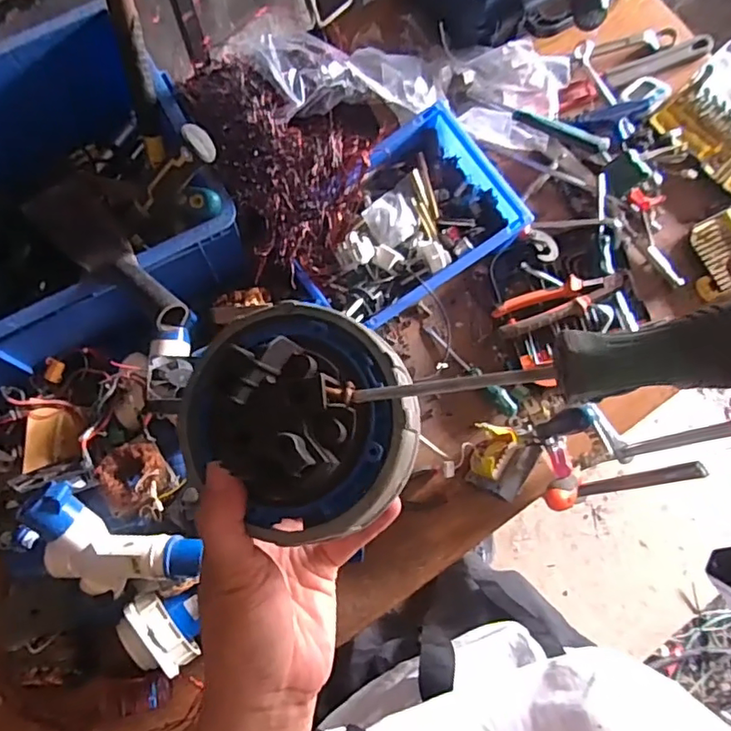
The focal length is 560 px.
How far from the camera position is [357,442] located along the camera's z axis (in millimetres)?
240

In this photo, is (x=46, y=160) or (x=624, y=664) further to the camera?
(x=46, y=160)

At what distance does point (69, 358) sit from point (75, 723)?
1.573 feet

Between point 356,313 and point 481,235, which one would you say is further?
point 481,235

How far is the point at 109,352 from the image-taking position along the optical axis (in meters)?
0.748

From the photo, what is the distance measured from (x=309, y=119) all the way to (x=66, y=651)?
0.791 metres

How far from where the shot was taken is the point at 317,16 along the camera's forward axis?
54.44 inches

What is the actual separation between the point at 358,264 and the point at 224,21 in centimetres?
78.9

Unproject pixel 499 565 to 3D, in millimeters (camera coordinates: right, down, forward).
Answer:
(347, 526, 1410)

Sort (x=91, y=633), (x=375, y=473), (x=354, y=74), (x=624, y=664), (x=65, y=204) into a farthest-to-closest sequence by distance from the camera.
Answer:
1. (x=354, y=74)
2. (x=65, y=204)
3. (x=91, y=633)
4. (x=624, y=664)
5. (x=375, y=473)

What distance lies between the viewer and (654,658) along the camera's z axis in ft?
4.703

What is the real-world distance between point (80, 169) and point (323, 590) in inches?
30.01

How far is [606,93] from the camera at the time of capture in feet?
3.149

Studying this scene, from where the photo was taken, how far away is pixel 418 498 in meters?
0.778

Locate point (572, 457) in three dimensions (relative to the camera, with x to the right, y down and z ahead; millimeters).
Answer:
(299, 138, 808)

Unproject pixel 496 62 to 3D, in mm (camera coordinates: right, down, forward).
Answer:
(196, -450, 915)

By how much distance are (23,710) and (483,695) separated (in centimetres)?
63.4

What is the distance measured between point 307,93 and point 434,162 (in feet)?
0.647

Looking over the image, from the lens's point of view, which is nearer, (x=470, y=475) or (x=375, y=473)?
(x=375, y=473)

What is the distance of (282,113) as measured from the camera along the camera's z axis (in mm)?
782

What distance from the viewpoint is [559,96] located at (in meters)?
0.941

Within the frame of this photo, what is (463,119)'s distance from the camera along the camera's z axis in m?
0.913

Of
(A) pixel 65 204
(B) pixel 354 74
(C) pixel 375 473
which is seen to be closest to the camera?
(C) pixel 375 473
